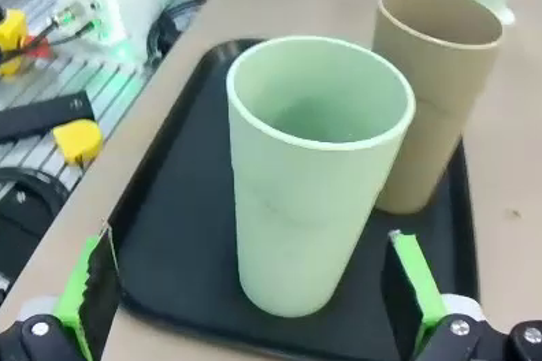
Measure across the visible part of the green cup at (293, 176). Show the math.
True span ≈ 7.5 cm
Opposite edges: (234, 180), (390, 170)
Apparent span = √((390 - 234)² + (180 - 170)²) = 156 px
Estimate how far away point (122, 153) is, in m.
0.410
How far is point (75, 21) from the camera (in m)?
0.767
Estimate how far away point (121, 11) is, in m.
0.764
